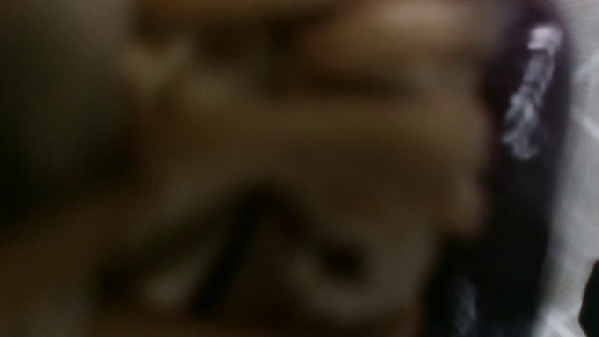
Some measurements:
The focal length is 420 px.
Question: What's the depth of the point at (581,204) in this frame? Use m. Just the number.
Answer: 0.12

